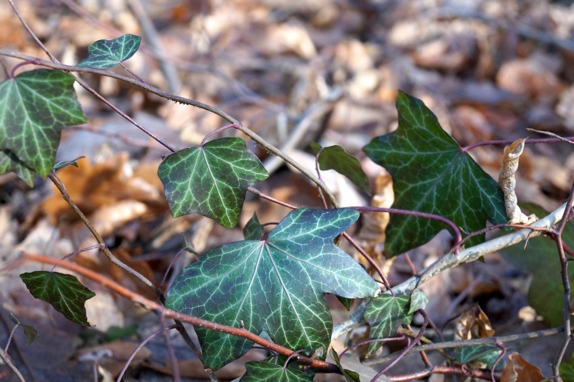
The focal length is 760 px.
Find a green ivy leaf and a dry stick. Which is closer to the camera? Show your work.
Green ivy leaf: pixel (272, 286), depth: about 26.2 cm
Dry stick: pixel (178, 315), depth: about 23.6 cm
Compare the depths: 23.6 < 26.2
Answer: dry stick
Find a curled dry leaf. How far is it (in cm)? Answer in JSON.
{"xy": [511, 183], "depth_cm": 28.2}
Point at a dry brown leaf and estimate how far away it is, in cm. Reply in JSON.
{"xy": [473, 324], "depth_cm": 32.5}
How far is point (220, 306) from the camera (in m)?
0.26
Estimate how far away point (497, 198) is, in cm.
29.3
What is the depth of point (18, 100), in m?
0.24
